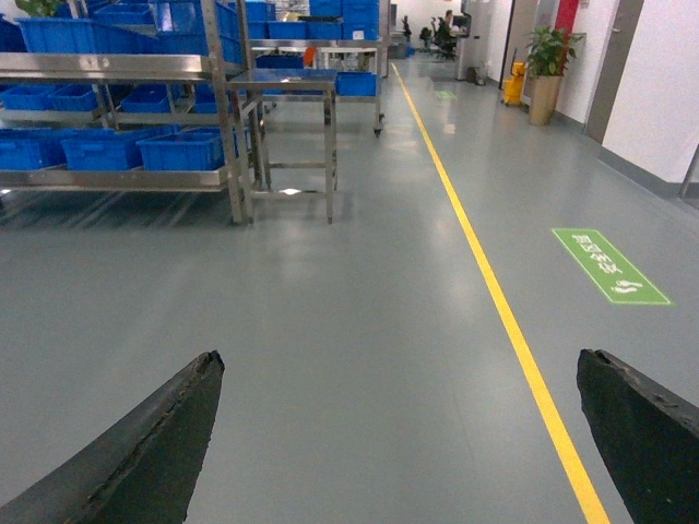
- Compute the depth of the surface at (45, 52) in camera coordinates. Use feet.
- 6.5 feet
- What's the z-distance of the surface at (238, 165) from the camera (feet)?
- 7.9 feet
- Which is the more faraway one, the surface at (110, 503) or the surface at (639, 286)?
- the surface at (639, 286)
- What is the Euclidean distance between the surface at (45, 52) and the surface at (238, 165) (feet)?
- 3.1 feet
